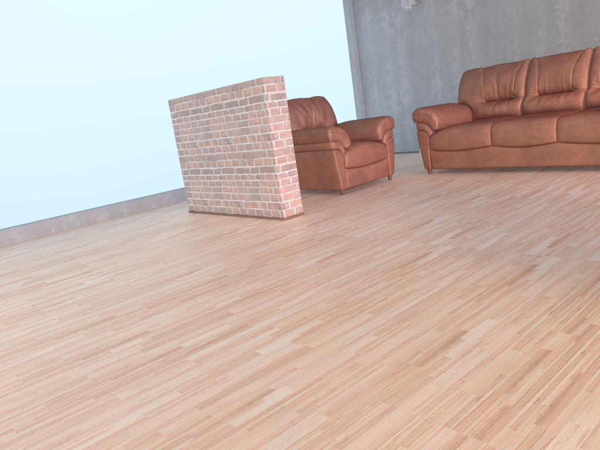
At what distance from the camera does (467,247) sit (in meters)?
2.60

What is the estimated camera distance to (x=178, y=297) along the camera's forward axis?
2.49 metres

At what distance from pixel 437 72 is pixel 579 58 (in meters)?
2.30

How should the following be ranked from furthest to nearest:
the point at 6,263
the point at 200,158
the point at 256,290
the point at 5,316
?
the point at 200,158, the point at 6,263, the point at 5,316, the point at 256,290

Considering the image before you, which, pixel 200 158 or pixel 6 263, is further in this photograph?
pixel 200 158

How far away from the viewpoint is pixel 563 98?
4631 millimetres

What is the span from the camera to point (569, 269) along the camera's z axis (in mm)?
2104

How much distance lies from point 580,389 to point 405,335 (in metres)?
0.56

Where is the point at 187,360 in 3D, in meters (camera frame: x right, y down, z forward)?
(-0.39, 0.47, 1.79)

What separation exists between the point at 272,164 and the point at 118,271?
137cm

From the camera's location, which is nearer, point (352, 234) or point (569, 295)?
point (569, 295)

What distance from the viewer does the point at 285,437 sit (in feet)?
4.21

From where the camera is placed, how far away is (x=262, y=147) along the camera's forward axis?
3917 millimetres

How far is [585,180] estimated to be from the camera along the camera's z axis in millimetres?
3785

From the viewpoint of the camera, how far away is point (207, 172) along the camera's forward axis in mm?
4573

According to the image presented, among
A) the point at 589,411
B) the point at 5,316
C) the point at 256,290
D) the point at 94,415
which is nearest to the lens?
the point at 589,411

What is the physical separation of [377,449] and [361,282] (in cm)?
116

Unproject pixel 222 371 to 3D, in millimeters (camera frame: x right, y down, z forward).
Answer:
(-250, 472, 1676)

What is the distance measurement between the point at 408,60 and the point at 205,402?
6.40m

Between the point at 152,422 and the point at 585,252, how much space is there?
75.1 inches

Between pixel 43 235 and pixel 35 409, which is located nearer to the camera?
pixel 35 409

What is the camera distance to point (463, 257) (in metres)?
2.45

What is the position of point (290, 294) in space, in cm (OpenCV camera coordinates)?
(-4, 31, 230)
